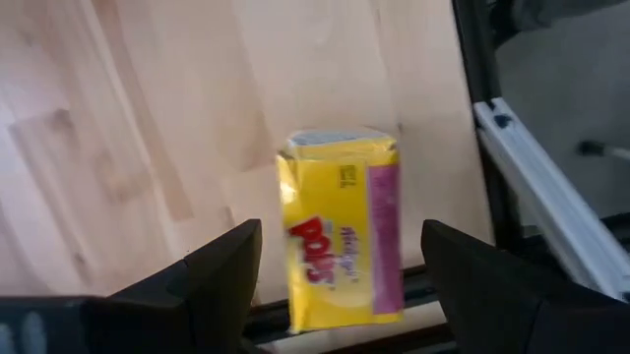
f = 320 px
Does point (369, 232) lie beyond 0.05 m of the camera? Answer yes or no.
Yes

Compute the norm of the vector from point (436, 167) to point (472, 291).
0.175 m

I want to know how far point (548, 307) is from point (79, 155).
0.282 m

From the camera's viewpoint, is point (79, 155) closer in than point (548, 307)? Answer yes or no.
No

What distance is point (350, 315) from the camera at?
0.127 m

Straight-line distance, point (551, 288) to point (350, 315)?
0.080 m

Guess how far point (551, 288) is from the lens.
0.062 m

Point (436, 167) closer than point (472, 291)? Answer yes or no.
No

